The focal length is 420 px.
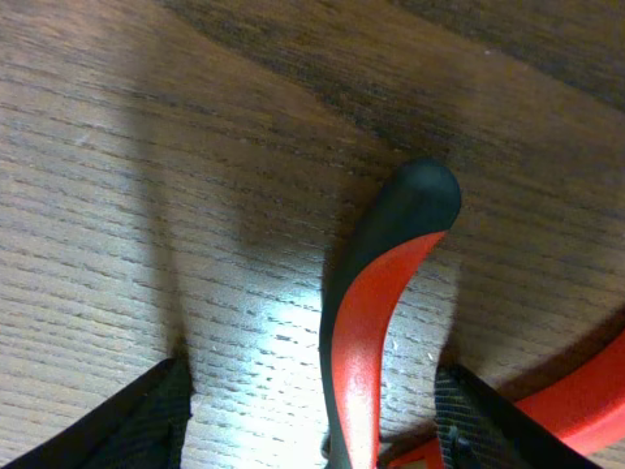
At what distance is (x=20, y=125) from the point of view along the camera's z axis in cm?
7.5

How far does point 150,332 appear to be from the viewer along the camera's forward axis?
0.304 ft

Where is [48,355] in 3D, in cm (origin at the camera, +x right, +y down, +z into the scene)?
(-6.0, 2.8, 9.6)

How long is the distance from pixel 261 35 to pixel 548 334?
0.082 meters

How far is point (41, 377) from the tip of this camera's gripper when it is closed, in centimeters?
6.4

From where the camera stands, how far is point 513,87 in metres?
0.069

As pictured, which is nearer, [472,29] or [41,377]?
[472,29]

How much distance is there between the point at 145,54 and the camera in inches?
2.73

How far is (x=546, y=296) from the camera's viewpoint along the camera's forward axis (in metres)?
0.086

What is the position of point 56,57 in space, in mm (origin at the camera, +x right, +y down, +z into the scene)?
(-42, -29, 70)

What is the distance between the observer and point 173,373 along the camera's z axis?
0.282 feet

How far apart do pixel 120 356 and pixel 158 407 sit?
24 millimetres

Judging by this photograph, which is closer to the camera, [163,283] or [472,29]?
[472,29]

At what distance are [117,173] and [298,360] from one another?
54 mm

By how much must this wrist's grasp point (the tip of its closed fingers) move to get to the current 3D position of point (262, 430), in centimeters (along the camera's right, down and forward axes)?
(-1.2, 1.4, 0.9)

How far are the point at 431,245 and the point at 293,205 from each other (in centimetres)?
2.6

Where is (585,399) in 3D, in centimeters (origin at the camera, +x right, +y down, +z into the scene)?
(5.8, 3.5, 8.8)

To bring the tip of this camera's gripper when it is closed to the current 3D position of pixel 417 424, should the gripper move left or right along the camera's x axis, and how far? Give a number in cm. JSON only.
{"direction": "right", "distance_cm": 2.5}

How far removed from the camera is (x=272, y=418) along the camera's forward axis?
0.336ft

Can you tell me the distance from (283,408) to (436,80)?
79 millimetres

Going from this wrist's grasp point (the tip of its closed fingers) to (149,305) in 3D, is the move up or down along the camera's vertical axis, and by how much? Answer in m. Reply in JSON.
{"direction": "up", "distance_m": 0.019}

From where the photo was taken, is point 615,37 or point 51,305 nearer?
point 615,37

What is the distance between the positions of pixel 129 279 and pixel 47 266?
0.017 meters

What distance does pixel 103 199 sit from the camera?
0.080m

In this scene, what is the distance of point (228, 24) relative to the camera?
0.067m
